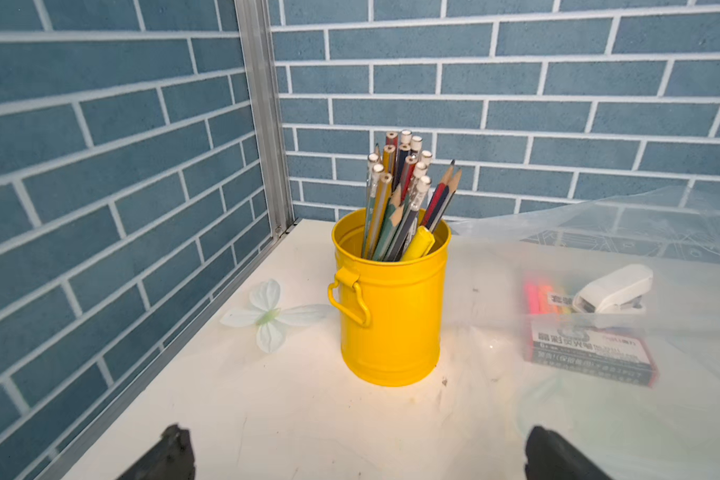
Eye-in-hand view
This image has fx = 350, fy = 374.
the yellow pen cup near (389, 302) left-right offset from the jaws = 0.021 m to the right
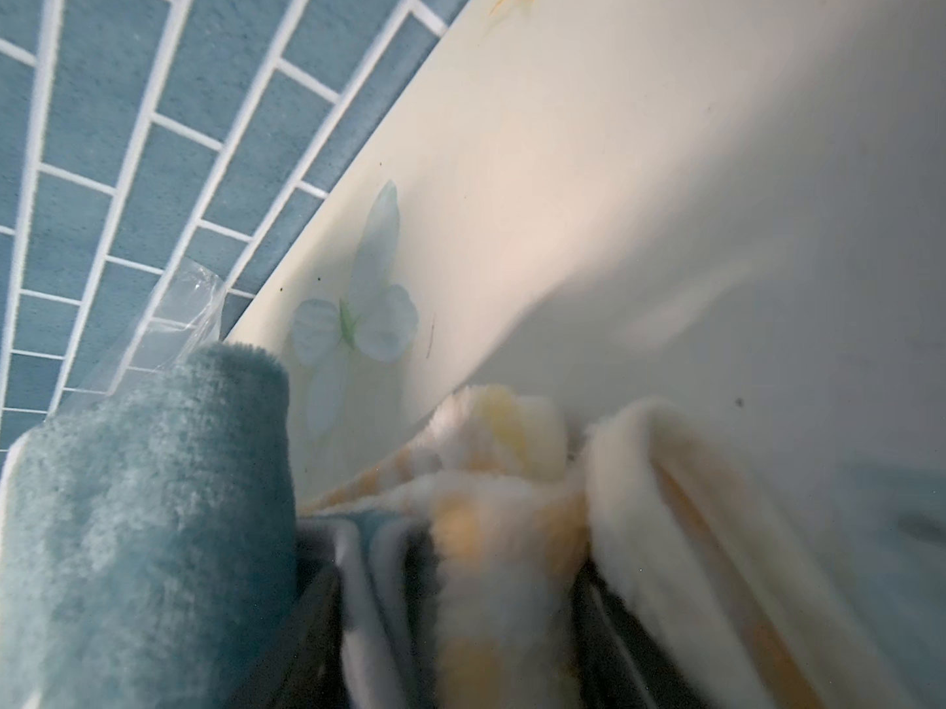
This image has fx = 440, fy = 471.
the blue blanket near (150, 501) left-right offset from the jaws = 0.072 m to the left
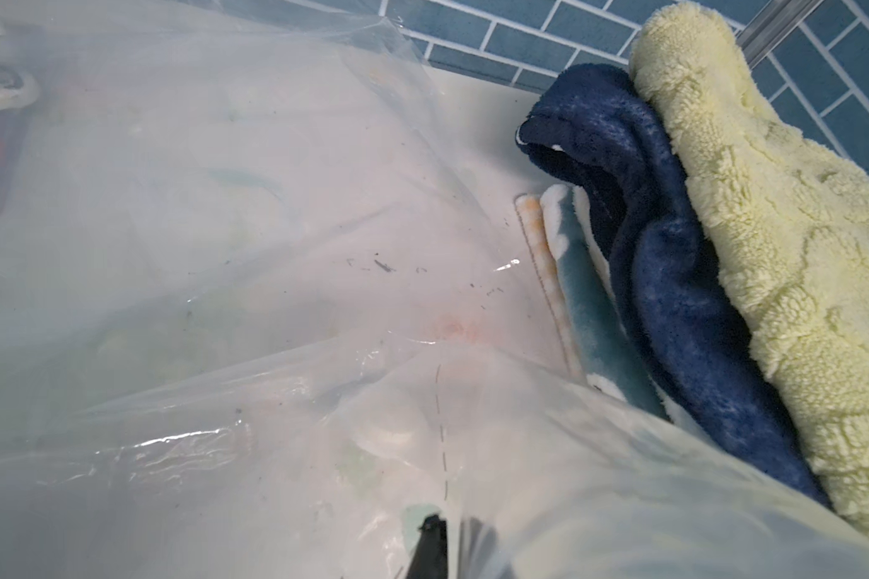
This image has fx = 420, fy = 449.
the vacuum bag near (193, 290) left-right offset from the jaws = 0.160 m to the left
